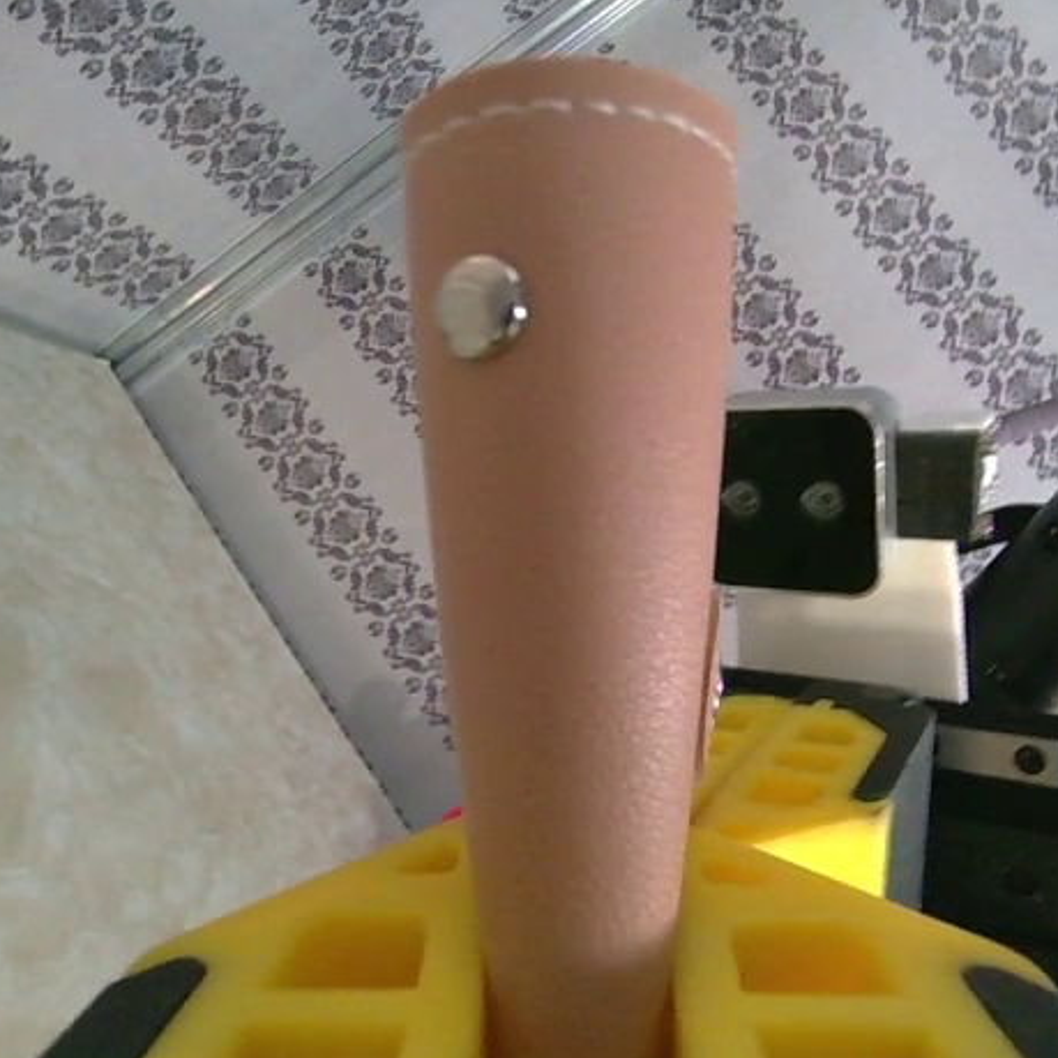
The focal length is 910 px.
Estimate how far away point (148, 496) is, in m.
0.673
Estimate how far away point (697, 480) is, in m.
0.064
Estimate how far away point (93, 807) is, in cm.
42.7
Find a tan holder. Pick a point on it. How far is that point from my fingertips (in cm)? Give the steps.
Where the fingertips would meet: at (582, 868), depth: about 9.4 cm
Tan holder: at (577, 171), depth: about 5.8 cm
Forward = object depth - fingertip depth = 5.8 - 9.4 = -3.6 cm
Right of the fingertips: about -0.1 cm
Down from the fingertips: about -5.8 cm
Straight-line distance = sqrt(forward^2 + right^2 + down^2) = sqrt((-3.6)^2 + (-0.1)^2 + (-5.8)^2) = 6.8 cm
